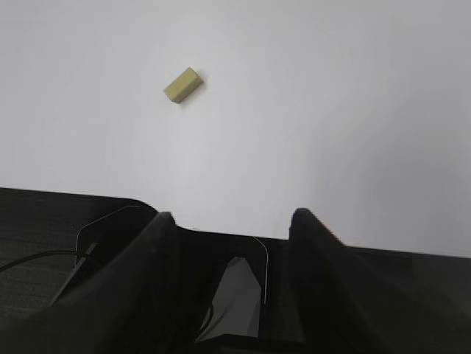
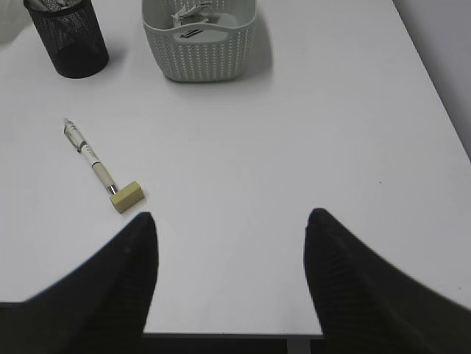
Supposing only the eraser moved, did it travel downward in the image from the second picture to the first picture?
No.

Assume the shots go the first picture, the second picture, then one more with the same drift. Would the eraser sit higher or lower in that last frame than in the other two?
Lower.

